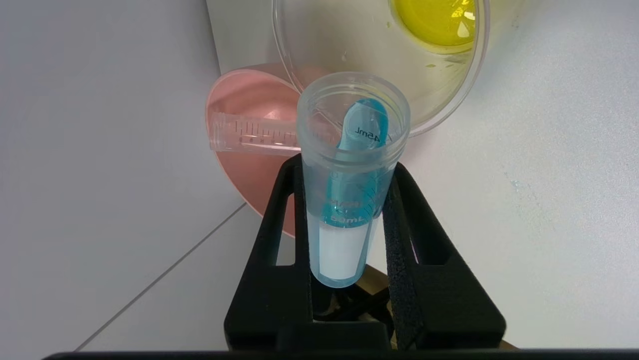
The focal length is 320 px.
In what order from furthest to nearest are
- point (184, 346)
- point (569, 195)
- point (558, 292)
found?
point (184, 346), point (558, 292), point (569, 195)

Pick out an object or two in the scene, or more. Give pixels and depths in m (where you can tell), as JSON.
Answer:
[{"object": "beaker", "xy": [439, 100]}, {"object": "clear graduated tube", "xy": [249, 134]}, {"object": "pink bowl", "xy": [239, 170], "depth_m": 0.295}]

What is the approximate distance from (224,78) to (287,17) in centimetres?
8.4

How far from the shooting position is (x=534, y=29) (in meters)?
0.172

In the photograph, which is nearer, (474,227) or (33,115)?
(33,115)

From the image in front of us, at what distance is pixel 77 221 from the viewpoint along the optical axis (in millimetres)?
270

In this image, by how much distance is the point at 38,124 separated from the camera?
22.2 cm

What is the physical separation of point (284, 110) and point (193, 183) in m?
0.157

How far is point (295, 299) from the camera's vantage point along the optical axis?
7.1cm

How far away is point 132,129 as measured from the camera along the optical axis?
0.281 metres

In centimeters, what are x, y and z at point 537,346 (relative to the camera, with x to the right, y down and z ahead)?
(21.0, 16.0, 30.3)

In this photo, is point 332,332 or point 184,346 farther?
point 184,346

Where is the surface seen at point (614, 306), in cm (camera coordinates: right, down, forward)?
(21.8, 9.4, 23.4)

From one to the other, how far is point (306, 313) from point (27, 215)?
27.2 cm

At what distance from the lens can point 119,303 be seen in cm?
33.9

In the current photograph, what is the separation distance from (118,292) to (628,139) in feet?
1.420

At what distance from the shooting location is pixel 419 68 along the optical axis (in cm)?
21.9

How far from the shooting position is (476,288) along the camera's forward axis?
71 millimetres
